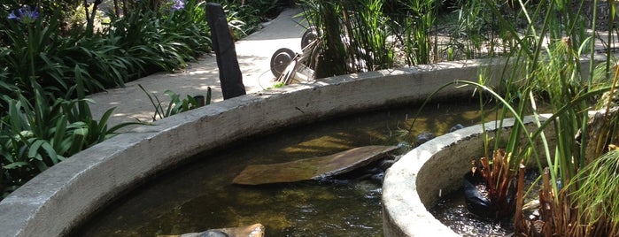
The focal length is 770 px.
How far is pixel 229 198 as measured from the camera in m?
4.58

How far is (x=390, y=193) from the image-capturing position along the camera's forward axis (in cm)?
332

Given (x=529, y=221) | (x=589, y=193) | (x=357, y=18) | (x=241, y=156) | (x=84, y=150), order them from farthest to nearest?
(x=357, y=18) → (x=241, y=156) → (x=84, y=150) → (x=529, y=221) → (x=589, y=193)

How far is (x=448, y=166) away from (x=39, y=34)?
4.41 meters

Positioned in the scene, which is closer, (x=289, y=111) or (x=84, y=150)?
(x=84, y=150)

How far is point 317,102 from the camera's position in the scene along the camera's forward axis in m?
5.94

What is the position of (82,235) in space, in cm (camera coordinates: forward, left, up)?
(407, 119, -62)

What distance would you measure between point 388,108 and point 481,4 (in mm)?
1173

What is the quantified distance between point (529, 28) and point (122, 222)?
2.40 m

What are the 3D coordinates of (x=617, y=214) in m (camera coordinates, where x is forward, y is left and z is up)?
(2.66, -1.06, -0.33)

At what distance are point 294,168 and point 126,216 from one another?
3.69 feet

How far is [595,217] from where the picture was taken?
9.45 feet

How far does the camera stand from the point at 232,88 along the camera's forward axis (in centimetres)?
591

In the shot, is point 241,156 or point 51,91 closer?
point 241,156

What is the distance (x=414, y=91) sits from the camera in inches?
251

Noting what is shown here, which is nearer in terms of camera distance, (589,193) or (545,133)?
(589,193)

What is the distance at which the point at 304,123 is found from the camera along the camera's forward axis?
19.5 ft

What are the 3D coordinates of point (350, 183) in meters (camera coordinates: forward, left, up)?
(4.72, -0.25, -0.40)

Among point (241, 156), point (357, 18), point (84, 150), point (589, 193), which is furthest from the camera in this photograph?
point (357, 18)

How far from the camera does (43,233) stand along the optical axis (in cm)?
361

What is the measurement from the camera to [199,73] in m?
8.07

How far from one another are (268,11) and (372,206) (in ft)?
35.6

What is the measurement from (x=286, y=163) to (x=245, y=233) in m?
1.19
